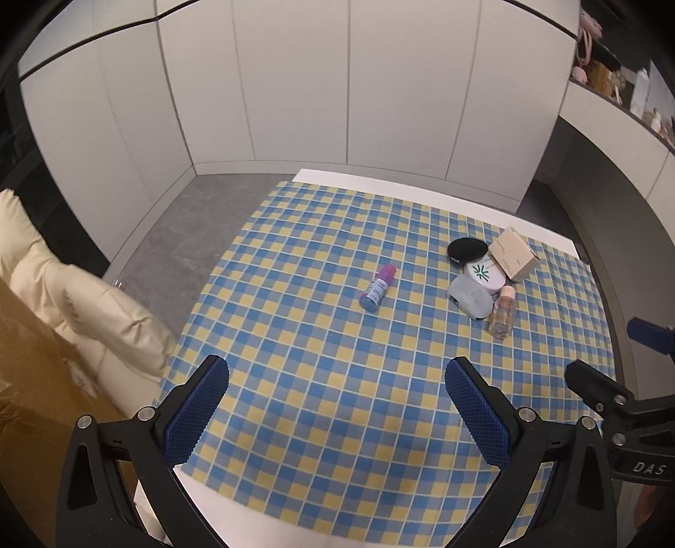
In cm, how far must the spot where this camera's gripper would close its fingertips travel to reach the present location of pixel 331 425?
11.0

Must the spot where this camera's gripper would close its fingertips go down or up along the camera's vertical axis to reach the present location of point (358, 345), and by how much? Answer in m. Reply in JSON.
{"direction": "down", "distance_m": 0.023}

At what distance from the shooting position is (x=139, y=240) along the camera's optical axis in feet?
3.19

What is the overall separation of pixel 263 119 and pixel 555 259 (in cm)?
119.9

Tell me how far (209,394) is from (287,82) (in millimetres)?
1151

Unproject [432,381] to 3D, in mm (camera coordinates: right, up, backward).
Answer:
(91, -91, -220)

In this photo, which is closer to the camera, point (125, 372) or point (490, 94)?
point (125, 372)

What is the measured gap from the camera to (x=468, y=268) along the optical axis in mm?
278

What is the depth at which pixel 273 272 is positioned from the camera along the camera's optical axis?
29.3 centimetres

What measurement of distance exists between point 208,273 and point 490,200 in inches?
52.00

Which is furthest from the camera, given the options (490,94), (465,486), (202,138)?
(202,138)

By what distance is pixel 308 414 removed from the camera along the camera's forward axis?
0.671 ft

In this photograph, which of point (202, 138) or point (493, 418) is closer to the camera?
point (493, 418)

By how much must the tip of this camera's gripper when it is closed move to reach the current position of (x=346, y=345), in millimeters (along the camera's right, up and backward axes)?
(11, -23, -112)

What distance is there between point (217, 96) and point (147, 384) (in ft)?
4.03

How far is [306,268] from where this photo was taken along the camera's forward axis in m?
0.30

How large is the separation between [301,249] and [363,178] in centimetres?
18.7

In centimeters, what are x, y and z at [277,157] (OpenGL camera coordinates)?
(-28.7, 62.9, -114.9)

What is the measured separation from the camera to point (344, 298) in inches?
10.72

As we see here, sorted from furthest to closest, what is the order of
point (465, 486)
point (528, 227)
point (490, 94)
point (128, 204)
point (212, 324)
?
1. point (128, 204)
2. point (490, 94)
3. point (528, 227)
4. point (212, 324)
5. point (465, 486)

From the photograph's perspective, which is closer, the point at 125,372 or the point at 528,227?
the point at 125,372

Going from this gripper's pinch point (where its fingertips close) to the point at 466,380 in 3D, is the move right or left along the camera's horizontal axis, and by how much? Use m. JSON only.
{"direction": "right", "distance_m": 0.051}

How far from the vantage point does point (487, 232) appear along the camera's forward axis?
33.7 cm

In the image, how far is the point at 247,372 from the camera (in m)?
0.23

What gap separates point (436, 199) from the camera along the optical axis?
37.6cm

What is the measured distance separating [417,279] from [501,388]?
15.5 cm

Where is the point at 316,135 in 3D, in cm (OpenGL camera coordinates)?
(-8.7, 66.9, -102.2)
